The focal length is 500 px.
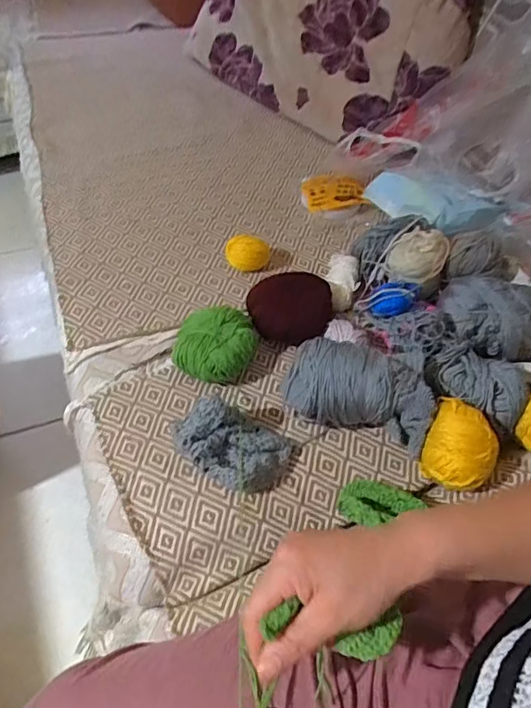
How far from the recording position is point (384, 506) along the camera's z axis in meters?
0.496

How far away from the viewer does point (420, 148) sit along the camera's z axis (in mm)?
810

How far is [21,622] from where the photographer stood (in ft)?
2.456

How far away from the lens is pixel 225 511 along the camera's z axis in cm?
49.1

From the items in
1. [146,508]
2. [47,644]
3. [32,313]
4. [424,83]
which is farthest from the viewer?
[32,313]

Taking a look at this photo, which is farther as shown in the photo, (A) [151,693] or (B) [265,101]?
(B) [265,101]

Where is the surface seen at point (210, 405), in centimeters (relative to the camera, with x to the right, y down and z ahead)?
(-5.5, 5.1, 49.4)

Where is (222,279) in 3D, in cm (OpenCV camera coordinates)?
(-6.0, -10.3, 69.0)

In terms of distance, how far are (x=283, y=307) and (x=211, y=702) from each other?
1.327 ft

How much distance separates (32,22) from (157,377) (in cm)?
118.3

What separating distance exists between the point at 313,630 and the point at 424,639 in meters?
0.110

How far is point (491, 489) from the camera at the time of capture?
1.706 ft

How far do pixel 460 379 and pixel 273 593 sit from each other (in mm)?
362

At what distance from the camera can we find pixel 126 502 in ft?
1.619

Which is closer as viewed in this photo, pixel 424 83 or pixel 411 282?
pixel 411 282

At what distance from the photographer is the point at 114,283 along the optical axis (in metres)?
0.670

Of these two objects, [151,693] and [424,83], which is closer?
[151,693]

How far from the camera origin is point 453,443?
493mm

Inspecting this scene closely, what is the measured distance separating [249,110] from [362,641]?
3.272 feet

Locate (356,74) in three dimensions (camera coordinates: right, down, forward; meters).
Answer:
(0.177, -0.545, 0.972)

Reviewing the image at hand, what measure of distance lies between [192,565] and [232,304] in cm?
32.7

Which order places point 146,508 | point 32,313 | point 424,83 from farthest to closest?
point 32,313 → point 424,83 → point 146,508

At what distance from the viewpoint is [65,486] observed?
86.6 cm
